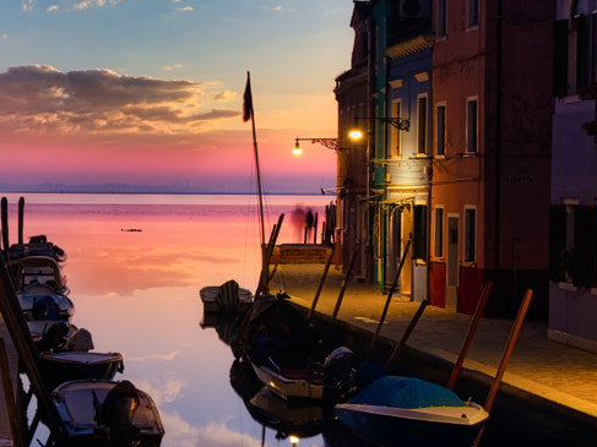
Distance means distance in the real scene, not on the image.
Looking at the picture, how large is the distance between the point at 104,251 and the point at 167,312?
35558mm

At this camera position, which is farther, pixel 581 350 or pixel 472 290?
pixel 472 290

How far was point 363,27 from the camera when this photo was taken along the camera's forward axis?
4030 centimetres

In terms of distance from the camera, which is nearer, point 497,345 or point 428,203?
point 497,345

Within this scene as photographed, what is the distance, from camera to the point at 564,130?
21767 mm

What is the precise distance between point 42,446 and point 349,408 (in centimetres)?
476

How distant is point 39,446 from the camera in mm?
16360

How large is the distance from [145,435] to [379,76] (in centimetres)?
2150

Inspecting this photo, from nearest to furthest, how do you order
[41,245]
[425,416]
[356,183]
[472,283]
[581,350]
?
[425,416], [581,350], [472,283], [356,183], [41,245]

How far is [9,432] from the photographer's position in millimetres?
12779

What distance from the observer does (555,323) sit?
883 inches

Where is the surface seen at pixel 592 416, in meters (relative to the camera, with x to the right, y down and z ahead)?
(3.75, 2.49, 14.23)

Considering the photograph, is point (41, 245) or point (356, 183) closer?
point (356, 183)

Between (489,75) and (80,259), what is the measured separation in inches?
1653

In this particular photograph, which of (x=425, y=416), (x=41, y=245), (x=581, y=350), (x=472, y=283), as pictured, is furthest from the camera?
(x=41, y=245)

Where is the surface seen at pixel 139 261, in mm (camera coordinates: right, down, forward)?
(-9406, 2247, 63063)

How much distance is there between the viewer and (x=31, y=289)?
102ft

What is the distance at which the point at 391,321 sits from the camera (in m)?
25.6

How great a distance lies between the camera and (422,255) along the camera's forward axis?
99.5ft

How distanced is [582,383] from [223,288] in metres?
18.5

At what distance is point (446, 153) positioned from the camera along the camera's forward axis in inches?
1127

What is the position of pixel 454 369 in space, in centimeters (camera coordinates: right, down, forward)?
(252, 238, 1787)

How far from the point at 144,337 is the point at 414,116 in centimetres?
1009
